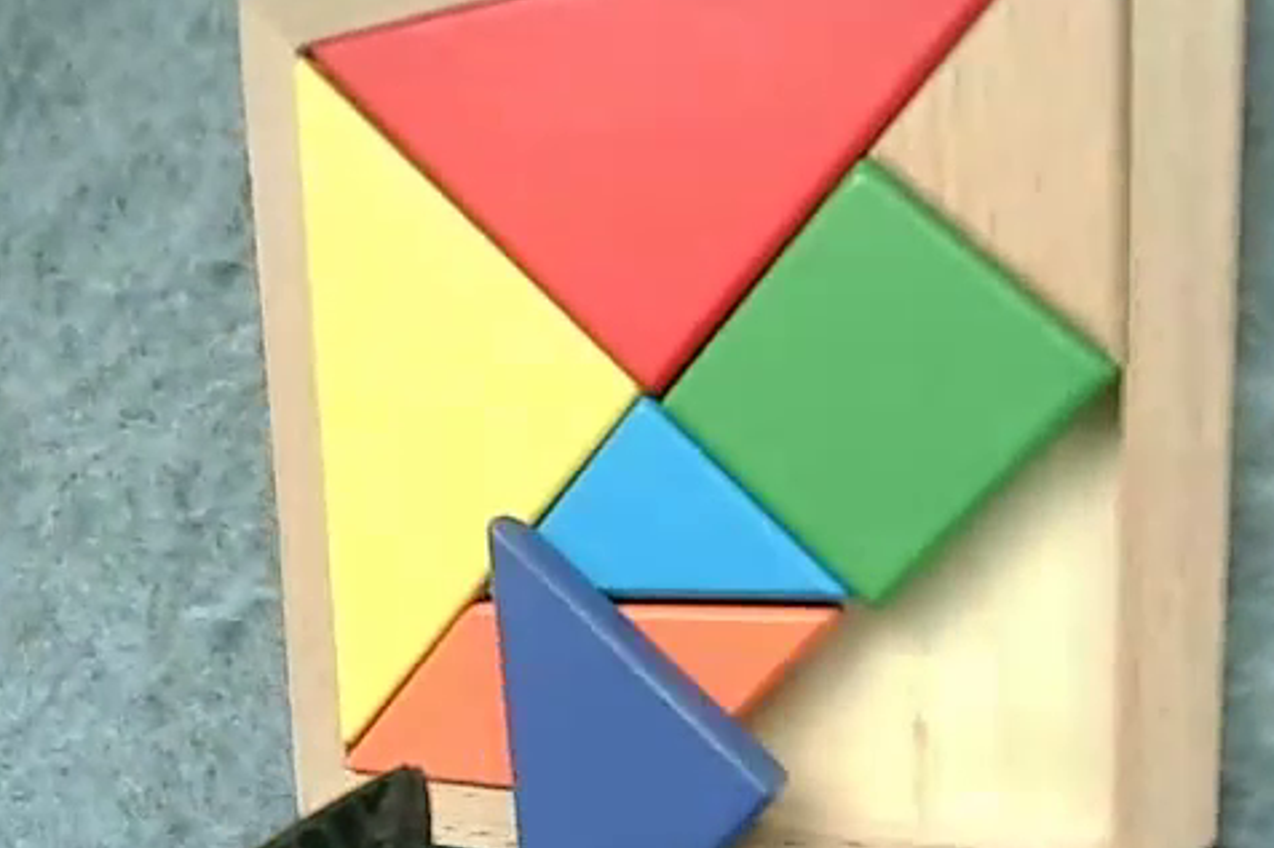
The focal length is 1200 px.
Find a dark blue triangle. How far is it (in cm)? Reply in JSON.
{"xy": [606, 769], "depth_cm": 14.4}
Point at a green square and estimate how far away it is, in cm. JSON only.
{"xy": [884, 378], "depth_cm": 13.2}
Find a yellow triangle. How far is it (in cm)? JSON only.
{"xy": [418, 429], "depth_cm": 16.2}
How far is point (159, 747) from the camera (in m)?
0.207
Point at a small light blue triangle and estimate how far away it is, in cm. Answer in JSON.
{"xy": [678, 528], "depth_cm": 14.6}
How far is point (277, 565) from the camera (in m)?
0.189
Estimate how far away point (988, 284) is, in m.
0.126
